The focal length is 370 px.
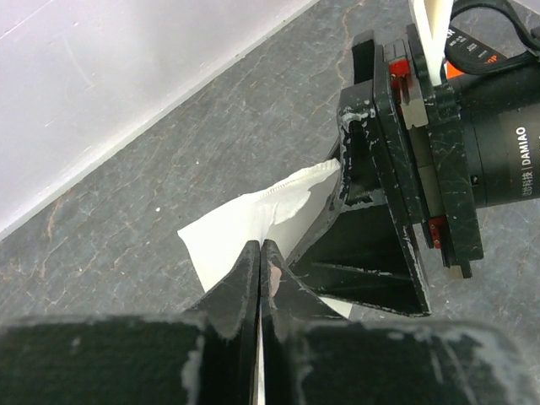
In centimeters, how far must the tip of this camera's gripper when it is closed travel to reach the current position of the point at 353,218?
4.1

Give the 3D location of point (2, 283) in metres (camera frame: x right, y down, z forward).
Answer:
(-0.451, 0.136, 0.604)

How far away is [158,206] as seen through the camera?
0.584 metres

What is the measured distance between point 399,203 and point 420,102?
39 mm

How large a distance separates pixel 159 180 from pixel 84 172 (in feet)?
0.501

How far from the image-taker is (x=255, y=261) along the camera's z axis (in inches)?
4.62

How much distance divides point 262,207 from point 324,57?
1.710ft

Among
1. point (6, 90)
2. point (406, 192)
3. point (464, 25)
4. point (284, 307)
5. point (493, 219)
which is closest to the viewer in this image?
point (284, 307)

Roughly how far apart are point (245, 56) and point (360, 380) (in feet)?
2.231

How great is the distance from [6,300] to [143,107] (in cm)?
39.5

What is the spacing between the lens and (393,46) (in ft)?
0.464

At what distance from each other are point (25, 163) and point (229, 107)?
0.345 m

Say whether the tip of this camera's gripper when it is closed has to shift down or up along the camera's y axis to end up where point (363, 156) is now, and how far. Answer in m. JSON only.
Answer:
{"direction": "up", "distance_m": 0.036}

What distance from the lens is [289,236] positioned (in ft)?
0.513

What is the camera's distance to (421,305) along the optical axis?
15.8 cm

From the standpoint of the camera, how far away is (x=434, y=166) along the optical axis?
0.427ft

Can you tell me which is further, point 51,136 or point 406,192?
point 51,136

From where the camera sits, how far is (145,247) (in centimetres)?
56.3

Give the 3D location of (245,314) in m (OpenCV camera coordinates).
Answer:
(-0.005, 0.024, 0.078)

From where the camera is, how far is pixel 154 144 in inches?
24.73

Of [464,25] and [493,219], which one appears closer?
[493,219]

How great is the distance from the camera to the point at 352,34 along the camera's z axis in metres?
0.611

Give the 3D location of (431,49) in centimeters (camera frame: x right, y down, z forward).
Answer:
(5.4, -5.2, 12.3)

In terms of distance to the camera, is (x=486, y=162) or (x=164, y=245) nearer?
(x=486, y=162)

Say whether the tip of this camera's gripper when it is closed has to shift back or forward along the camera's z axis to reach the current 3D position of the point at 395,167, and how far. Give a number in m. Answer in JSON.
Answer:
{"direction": "back", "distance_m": 0.020}

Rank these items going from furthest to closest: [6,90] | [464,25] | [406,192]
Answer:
[464,25]
[6,90]
[406,192]

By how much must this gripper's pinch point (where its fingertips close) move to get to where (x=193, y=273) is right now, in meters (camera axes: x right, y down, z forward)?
(-0.108, 0.085, 0.381)
